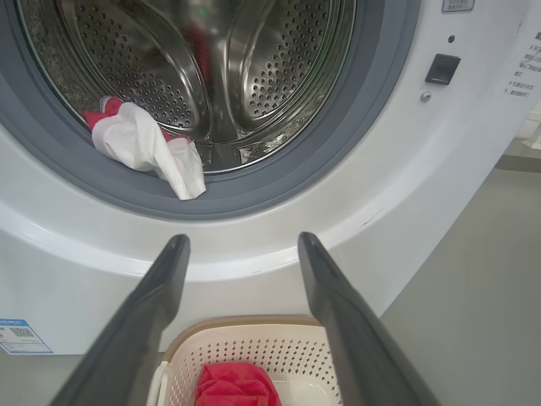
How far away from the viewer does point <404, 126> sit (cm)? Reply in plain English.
Point <404, 126> sits 26.6 cm from the camera.
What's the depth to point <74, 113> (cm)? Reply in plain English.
The camera sees point <74, 113> at a depth of 27.8 cm.
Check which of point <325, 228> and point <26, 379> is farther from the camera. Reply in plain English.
Of the pair point <325, 228> and point <26, 379>, the one farther out is point <26, 379>.
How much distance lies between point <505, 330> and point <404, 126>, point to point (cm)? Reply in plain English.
A straight line from point <505, 330> to point <404, 126> would be 63.9 cm long.
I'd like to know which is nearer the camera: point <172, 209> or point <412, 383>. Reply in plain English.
Comparing point <172, 209> with point <412, 383>, the nearer to the camera is point <412, 383>.
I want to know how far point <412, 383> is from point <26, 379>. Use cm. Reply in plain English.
Going straight from point <412, 383> to point <26, 379> covers 58.0 cm.
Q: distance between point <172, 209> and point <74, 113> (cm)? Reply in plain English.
The direct distance between point <172, 209> and point <74, 113> works out to 15.0 cm.
